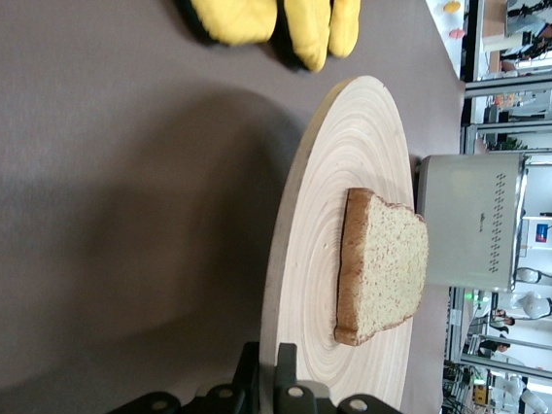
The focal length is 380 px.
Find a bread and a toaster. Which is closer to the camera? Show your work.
Bread: pixel (382, 267), depth ~ 28.2 cm
Toaster: pixel (474, 224), depth ~ 65.5 cm
Comparison: 28.2 < 65.5
Closer to the camera: bread
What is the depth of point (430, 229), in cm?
69.7
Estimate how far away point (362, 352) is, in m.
0.291
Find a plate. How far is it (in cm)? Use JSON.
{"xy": [348, 175], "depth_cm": 25.6}
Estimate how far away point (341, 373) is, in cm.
26.3
